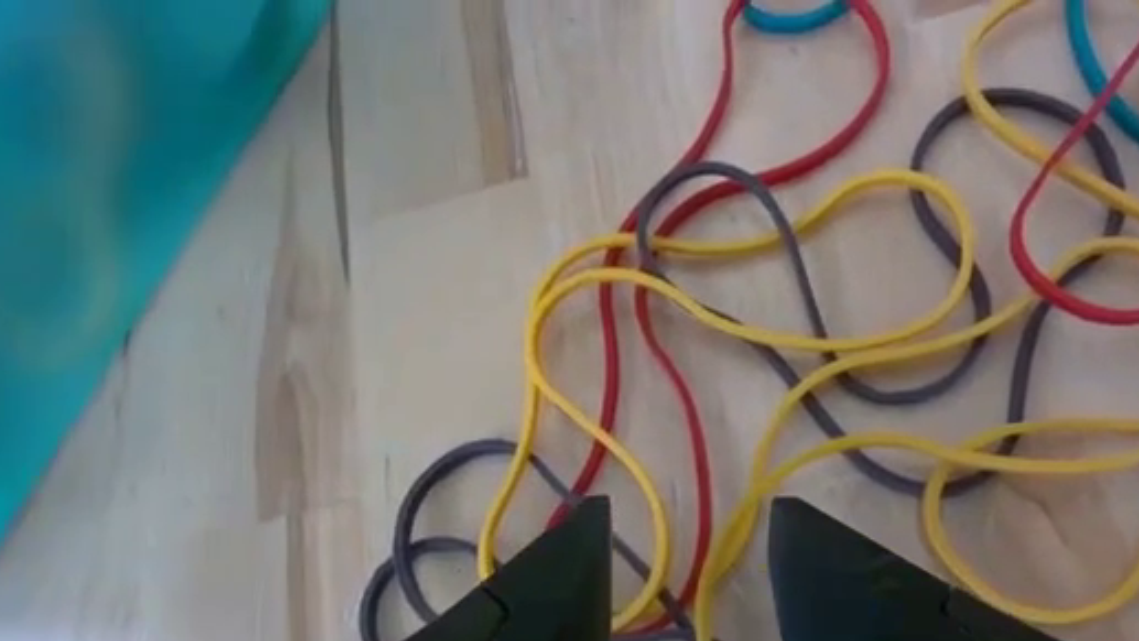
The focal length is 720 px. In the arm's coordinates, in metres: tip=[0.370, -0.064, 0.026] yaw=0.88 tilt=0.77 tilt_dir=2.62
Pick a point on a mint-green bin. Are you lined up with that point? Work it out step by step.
Mint-green bin: pixel (95, 100)
Spot straight below the gripper: (700, 546)
Error right in the picture ≈ -0.110 m
Error up in the picture ≈ 0.083 m
Picture right, in the arm's axes = (cos(yaw), sin(yaw)) = (cos(0.88), sin(0.88)) = (0.637, 0.771)
Picture up, in the arm's axes = (-sin(yaw), cos(yaw)) = (-0.771, 0.637)
Move = error right × picture right + error up × picture up = -0.110 × (0.637, 0.771) + 0.083 × (-0.771, 0.637) = (-0.134, -0.032) m
Goal = tip + move = (0.370, -0.064) + (-0.134, -0.032) = (0.236, -0.096) m
Length of the move = √((-0.134)² + (-0.032)²) = 0.138 m
Lined up (within 0.02 m)? 0.138 ≥ 0.02, so no
